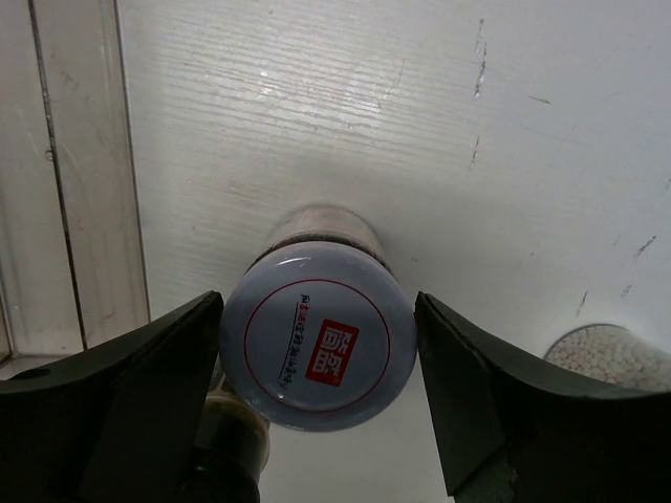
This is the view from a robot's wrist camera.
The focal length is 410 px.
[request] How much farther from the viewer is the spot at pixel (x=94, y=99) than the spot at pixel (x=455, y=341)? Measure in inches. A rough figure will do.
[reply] 4 inches
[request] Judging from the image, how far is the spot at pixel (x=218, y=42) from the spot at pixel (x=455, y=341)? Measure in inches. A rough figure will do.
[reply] 7 inches
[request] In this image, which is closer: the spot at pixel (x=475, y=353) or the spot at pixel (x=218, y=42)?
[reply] the spot at pixel (x=475, y=353)
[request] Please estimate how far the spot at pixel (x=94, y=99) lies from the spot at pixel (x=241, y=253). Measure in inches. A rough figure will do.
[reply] 4 inches
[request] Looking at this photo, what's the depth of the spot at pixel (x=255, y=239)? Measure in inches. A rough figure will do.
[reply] 8 inches
